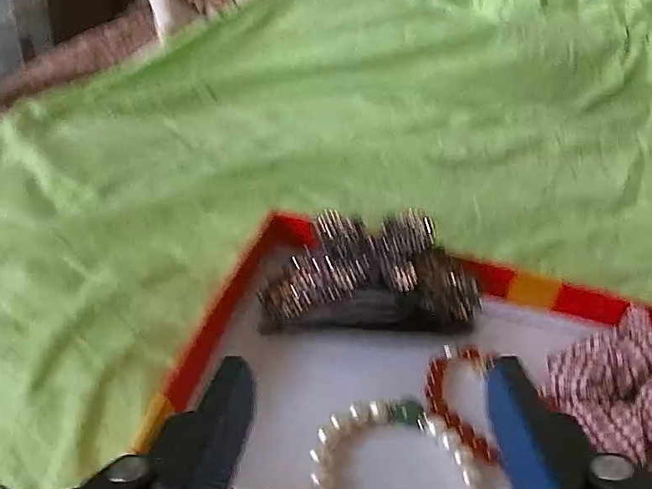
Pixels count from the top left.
(1) Point to the butterfly hair clip, then give the depth in mm.
Solution: (369,282), 204 millimeters
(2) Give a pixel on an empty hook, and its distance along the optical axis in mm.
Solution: No empty hook visible.
